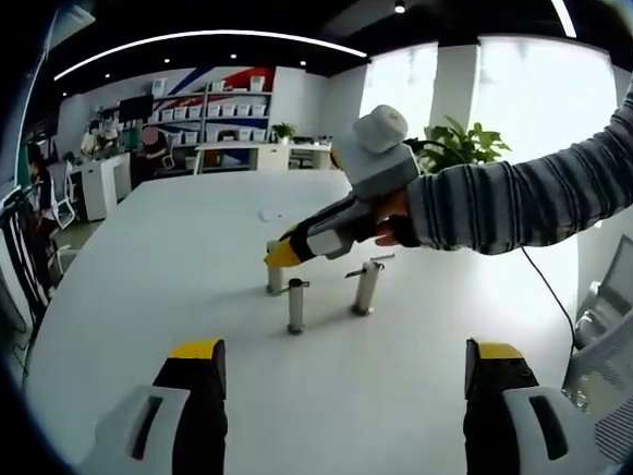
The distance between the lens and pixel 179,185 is 74.0cm.
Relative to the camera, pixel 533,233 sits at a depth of 13.1cm.
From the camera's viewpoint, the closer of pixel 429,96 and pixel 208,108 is pixel 429,96.
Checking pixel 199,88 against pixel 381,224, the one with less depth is pixel 381,224.
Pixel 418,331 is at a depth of 23.1cm.
